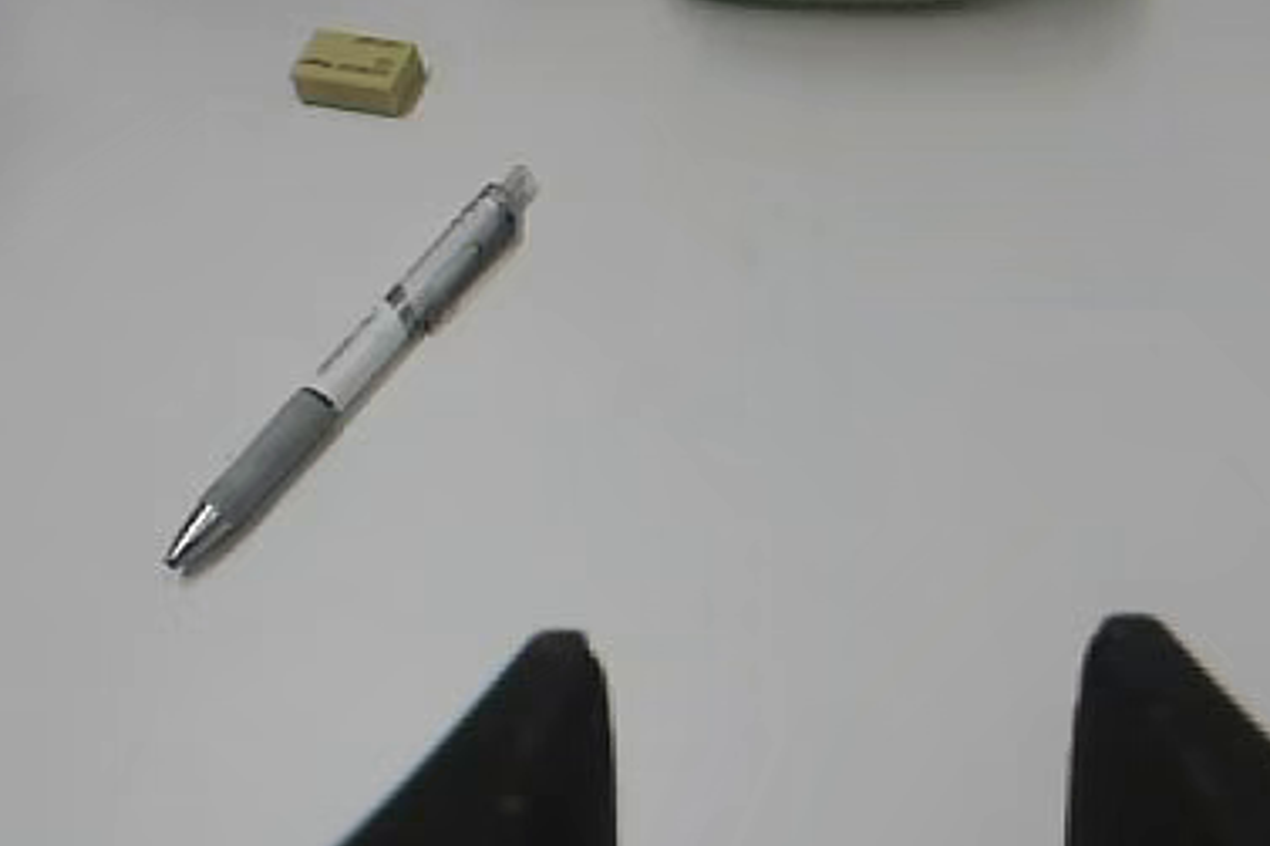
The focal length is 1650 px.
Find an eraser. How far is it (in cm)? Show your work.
Pixel: (352, 69)
Endpoints: (299, 63), (422, 83)
Size in the image = √((422 − 299)² + (83 − 63)²) = 125 px
True size ≈ 3.6 cm
Depth = focal length × true size / size in the image = 1650 × 3.6 / 125 = 47.5 cm
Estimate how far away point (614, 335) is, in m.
0.44
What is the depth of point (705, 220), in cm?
46.5
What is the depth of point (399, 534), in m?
0.40
